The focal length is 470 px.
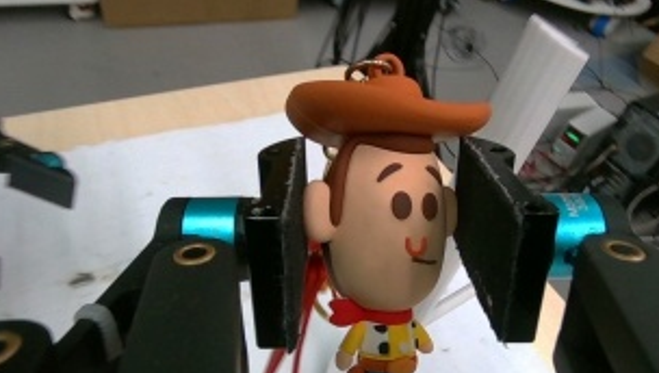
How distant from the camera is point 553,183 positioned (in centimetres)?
150.1

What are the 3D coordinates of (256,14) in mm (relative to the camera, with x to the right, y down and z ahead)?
(-294, -702, 1956)

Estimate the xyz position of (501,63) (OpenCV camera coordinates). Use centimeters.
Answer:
(75.0, -53.1, 203.9)

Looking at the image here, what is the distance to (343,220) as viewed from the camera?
0.10 m

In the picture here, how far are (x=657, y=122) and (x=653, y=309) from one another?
1.44 m

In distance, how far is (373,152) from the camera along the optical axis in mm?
104

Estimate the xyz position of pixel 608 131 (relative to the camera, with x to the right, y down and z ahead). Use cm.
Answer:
(81.9, -16.2, 135.9)

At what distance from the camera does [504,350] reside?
34.3 centimetres

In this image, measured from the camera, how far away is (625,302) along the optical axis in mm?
60

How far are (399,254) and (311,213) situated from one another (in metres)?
0.02

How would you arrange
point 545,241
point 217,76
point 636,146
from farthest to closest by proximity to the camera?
point 217,76, point 636,146, point 545,241

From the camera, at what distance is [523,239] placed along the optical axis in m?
0.08

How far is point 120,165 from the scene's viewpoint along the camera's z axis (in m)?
0.42

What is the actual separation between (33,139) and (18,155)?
197 millimetres

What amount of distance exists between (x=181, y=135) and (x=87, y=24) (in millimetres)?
1595

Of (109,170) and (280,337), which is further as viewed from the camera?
(109,170)

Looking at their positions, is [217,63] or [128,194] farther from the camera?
[217,63]

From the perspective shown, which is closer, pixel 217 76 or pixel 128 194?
pixel 128 194

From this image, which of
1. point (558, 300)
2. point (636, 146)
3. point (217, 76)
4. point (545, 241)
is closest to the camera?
point (545, 241)

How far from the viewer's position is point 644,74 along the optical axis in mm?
2168

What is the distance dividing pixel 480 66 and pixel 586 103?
0.52 metres

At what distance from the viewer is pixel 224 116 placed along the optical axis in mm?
510

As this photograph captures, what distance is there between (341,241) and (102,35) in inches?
75.20
